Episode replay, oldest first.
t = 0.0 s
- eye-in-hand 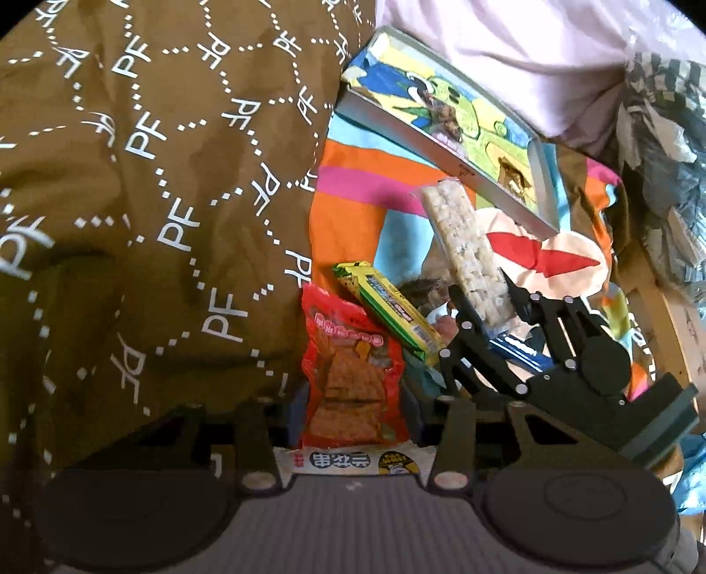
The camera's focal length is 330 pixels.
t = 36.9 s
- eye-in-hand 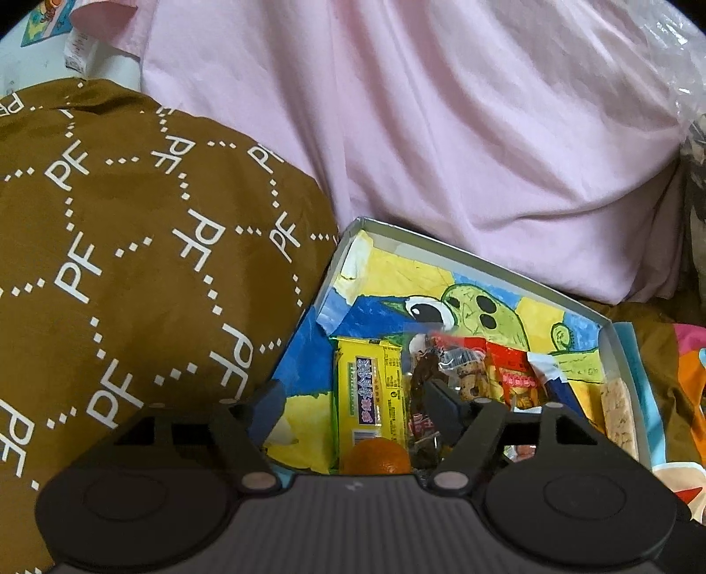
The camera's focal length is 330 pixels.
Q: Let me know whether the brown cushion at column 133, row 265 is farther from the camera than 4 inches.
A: Yep
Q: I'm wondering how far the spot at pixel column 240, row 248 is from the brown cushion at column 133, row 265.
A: 2.6 inches
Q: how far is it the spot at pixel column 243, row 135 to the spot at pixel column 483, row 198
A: 9.8 inches
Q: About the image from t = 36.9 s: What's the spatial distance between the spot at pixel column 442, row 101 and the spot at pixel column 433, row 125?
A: 1.3 inches
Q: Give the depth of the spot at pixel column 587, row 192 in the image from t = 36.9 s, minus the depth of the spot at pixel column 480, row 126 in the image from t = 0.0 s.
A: -5.3 inches
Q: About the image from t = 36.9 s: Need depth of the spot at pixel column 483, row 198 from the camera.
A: 12.7 inches
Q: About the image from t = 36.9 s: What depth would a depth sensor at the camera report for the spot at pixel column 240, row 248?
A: 7.3 inches
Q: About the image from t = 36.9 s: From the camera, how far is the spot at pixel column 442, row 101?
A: 11.2 inches
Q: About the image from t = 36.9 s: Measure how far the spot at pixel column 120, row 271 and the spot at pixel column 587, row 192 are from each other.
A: 18.5 inches
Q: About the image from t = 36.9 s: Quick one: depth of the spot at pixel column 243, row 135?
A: 8.7 inches
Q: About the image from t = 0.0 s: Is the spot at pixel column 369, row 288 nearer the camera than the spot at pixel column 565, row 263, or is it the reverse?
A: The spot at pixel column 369, row 288
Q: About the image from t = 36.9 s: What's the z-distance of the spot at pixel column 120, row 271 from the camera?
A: 5.6 inches
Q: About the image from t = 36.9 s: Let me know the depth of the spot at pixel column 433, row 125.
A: 11.4 inches
